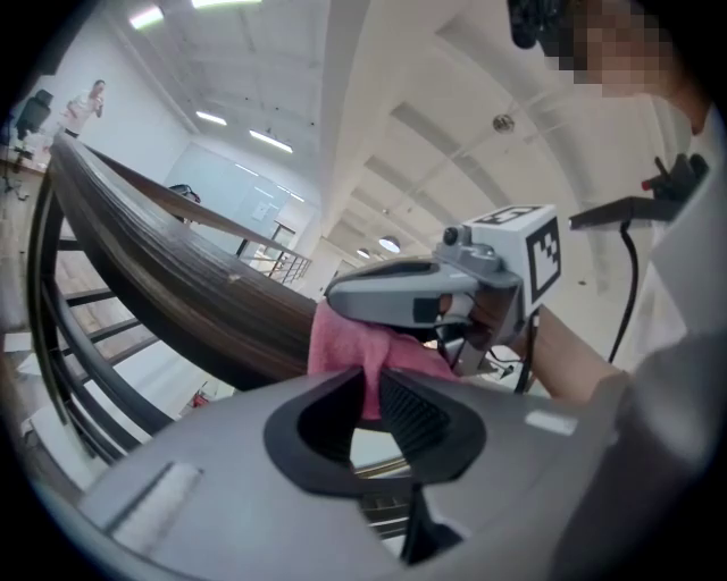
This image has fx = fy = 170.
the point at (486, 146) → the cloth located at (367, 361) length - 10 ft.
straight-line distance the point at (367, 196) to the point at (359, 190) - 1 ft.
more remote of the point at (359, 190) and the cloth located at (367, 361) - The point at (359, 190).
distance between the point at (414, 176) and the point at (470, 173) - 4 ft.
which farther the point at (414, 176) or the point at (486, 146) - The point at (414, 176).
depth gap the point at (260, 201) vs the point at (470, 173) - 5 ft.
